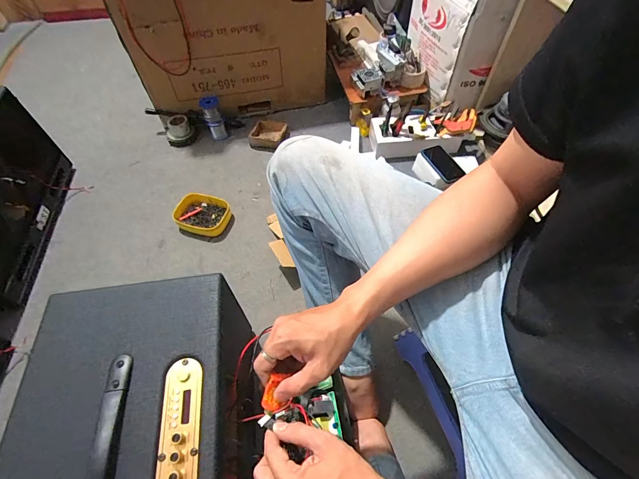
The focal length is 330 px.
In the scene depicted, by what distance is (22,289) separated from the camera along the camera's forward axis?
845 mm

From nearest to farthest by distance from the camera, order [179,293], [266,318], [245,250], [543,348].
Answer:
[543,348] → [179,293] → [266,318] → [245,250]

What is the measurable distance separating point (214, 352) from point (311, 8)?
1.028 m

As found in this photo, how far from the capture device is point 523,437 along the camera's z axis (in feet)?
1.083

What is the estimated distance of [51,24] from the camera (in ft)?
5.785

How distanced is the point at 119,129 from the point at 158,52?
392mm

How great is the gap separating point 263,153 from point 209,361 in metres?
0.821

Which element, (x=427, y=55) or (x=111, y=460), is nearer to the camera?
(x=111, y=460)

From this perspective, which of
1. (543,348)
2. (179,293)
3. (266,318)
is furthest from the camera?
(266,318)

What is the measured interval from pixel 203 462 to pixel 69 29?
2265mm

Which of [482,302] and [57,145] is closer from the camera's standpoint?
[482,302]

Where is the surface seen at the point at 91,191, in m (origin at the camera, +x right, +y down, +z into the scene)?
(-0.712, -0.150, 1.033)

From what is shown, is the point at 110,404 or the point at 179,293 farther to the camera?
the point at 179,293

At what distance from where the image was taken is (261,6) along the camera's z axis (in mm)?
947

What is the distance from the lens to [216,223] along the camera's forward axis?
0.957 meters

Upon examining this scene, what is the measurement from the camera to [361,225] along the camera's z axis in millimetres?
463

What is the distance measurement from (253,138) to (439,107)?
626mm

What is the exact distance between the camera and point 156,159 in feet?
3.621

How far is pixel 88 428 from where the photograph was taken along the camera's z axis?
1.371 ft

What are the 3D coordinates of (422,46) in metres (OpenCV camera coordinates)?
(0.342, -0.641, 1.098)

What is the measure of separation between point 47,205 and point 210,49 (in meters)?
0.660

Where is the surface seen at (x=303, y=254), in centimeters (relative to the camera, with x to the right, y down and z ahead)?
(-2.8, 2.5, 54.9)

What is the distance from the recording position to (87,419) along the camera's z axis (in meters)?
0.425
